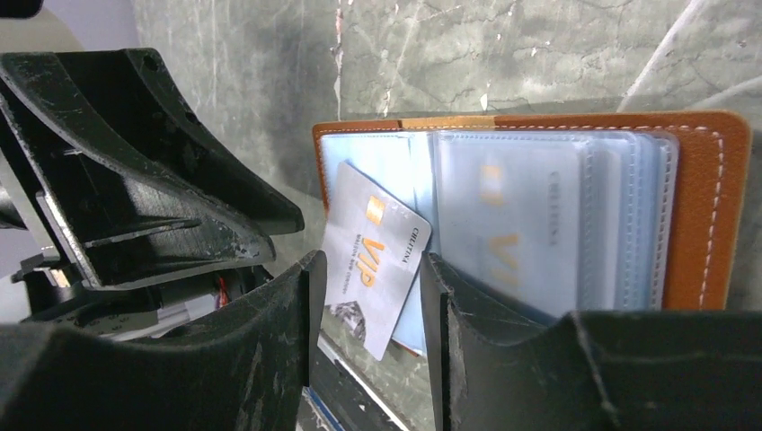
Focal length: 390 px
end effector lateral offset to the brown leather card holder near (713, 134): 6.8 cm to the right
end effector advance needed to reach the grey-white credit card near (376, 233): 1.9 cm
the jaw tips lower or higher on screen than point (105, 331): higher
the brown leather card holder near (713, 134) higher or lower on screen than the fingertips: higher
